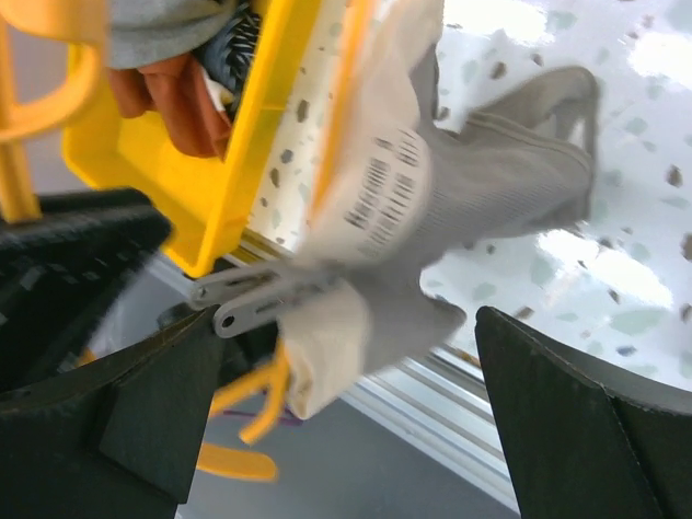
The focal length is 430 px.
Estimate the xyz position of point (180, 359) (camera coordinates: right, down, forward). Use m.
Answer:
(-0.042, 0.026, 0.110)

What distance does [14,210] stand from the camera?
0.110m

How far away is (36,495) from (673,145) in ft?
1.102

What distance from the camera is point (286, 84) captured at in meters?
0.380

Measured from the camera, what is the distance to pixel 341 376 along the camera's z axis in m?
0.167

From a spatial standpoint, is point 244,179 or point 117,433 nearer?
point 117,433

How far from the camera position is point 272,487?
1.844 feet

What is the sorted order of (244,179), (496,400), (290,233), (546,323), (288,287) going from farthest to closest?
(290,233) > (244,179) > (546,323) > (288,287) > (496,400)

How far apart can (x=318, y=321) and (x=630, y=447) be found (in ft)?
0.371

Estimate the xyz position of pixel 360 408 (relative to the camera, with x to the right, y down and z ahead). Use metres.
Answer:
(0.015, 0.156, 0.446)

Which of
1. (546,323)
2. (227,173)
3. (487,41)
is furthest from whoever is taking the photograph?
(227,173)

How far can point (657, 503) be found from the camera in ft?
0.207

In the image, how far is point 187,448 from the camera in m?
0.115

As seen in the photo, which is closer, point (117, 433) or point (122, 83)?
point (117, 433)

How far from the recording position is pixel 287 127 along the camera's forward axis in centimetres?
40.5

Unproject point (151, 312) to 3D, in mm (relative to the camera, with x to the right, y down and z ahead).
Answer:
(-269, 74, 597)

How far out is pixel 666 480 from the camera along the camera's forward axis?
0.059m

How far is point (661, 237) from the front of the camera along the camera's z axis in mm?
277

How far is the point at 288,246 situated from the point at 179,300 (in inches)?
8.02

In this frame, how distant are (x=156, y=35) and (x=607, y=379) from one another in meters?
0.387

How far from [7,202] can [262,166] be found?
326 millimetres

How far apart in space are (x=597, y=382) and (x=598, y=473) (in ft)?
0.052

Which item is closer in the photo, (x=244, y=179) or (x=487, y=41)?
(x=487, y=41)
